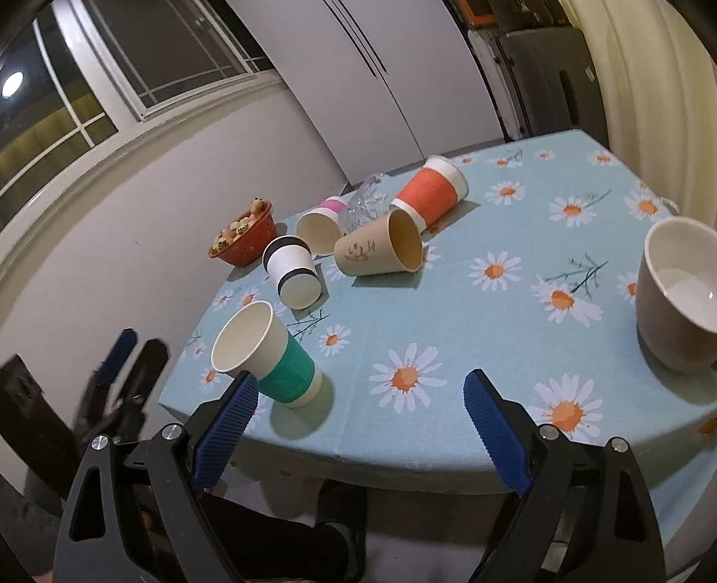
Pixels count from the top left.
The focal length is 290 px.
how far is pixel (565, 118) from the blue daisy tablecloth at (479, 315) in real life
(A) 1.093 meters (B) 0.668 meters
A

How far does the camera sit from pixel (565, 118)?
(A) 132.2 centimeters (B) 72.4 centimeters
B

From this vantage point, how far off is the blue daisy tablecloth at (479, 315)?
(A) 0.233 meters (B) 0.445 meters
A

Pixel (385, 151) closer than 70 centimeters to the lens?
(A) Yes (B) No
B

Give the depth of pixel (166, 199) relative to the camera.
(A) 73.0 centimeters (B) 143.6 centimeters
A

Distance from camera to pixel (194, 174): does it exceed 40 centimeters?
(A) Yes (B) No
A

